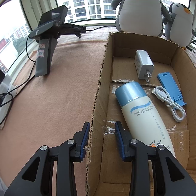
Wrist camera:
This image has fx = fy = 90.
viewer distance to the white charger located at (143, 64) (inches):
5.3
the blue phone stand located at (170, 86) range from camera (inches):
5.5
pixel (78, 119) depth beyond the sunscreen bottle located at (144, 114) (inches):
1.7
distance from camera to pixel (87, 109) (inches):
6.0
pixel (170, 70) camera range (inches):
6.5
